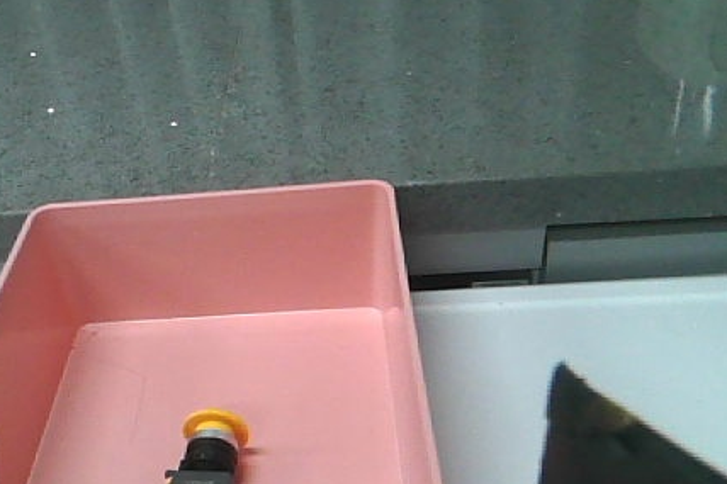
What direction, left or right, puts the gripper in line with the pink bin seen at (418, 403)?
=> right
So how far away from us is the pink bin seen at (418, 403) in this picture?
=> 0.379 m
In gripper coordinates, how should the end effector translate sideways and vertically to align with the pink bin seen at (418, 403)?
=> 0.075 m to the right and 0.136 m down
